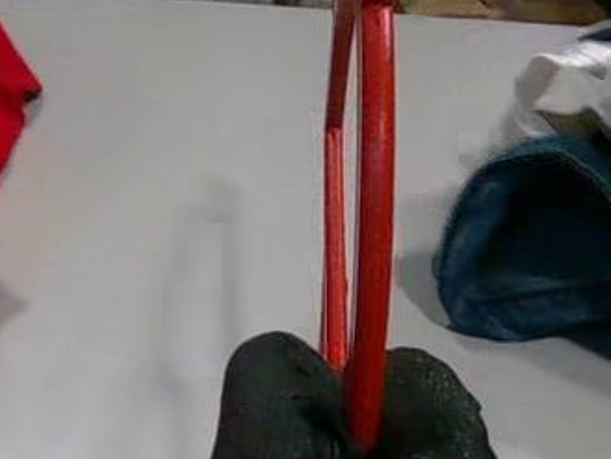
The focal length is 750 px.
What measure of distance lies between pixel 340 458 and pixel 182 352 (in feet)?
0.716

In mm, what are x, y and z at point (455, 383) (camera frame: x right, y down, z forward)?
(16, 16, 78)

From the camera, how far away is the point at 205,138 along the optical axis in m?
0.451

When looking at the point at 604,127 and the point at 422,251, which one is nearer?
the point at 604,127

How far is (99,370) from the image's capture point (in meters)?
0.266

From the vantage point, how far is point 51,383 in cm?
25.7

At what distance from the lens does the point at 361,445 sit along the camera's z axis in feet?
0.236

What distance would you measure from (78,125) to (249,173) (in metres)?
0.116

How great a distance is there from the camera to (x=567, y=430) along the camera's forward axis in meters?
0.259

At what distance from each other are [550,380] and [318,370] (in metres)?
0.225

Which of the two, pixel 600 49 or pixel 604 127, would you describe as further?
pixel 600 49

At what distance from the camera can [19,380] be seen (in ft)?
0.845

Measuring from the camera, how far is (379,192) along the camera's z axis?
0.241 feet

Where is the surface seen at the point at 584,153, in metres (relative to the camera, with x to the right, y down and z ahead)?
(0.100, -0.027, 0.277)

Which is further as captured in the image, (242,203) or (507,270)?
(242,203)

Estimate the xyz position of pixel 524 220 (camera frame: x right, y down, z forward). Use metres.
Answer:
(0.087, -0.003, 0.304)

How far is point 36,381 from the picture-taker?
0.257m

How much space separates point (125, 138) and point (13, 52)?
10.6 centimetres

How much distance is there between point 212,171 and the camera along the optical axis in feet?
1.354

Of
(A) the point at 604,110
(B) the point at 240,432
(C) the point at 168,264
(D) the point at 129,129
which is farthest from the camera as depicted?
(D) the point at 129,129

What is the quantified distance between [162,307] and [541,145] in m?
0.160

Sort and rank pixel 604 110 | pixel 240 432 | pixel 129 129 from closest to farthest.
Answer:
pixel 240 432
pixel 604 110
pixel 129 129

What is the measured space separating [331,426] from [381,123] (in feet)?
0.097
